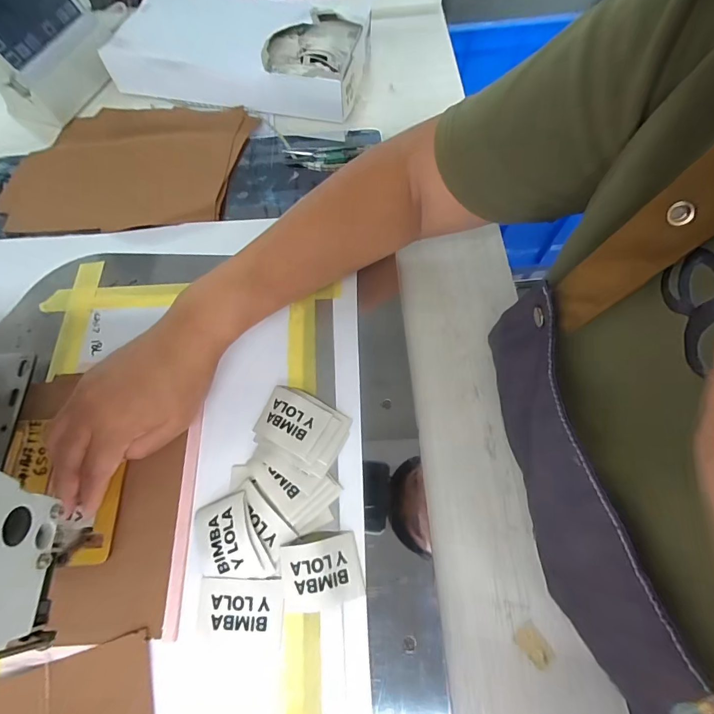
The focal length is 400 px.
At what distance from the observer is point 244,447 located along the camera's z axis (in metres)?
0.32

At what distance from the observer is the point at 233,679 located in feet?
0.86

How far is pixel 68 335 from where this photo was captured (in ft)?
1.18

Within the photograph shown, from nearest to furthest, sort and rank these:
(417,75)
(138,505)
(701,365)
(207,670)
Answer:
1. (701,365)
2. (207,670)
3. (138,505)
4. (417,75)

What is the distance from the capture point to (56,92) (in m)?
0.47

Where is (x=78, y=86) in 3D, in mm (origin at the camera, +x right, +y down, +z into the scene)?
(-356, -347, 483)

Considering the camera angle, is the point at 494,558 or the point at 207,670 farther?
the point at 494,558

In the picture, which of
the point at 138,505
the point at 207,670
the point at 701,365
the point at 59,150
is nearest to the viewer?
the point at 701,365

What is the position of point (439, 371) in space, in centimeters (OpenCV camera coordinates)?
(7.4, 1.1, 35.8)

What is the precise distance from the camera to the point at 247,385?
1.097 feet

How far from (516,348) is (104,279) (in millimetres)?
376

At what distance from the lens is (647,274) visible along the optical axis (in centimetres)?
18.9

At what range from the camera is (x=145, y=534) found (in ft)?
0.97

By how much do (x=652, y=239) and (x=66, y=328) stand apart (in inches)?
17.58

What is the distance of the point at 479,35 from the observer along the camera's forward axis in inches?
24.11

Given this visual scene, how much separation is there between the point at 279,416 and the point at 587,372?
0.700 feet

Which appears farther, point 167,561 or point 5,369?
point 5,369

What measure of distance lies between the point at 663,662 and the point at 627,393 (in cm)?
10.9

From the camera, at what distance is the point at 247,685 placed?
10.32 inches

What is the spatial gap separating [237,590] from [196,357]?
0.537ft

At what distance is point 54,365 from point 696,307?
451 millimetres

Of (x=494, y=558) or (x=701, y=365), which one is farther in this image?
(x=494, y=558)

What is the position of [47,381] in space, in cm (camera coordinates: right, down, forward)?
(-26.8, 1.9, 34.2)
